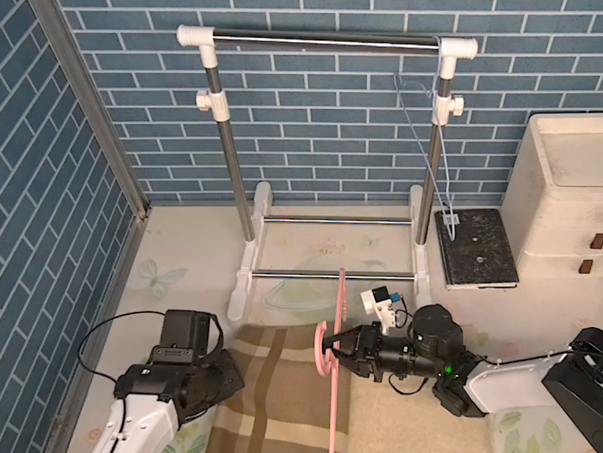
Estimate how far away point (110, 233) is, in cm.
114.6
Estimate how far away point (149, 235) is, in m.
1.173
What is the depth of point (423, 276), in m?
1.052
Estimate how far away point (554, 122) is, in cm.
102.4
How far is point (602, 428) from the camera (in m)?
0.498
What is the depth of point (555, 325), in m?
1.023
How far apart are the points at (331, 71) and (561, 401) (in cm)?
73.9
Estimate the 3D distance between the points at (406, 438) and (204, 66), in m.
0.680
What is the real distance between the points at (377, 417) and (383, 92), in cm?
62.7
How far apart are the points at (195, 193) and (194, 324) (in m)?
0.651
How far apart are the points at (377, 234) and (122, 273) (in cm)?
59.3
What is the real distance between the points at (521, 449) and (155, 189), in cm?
98.9
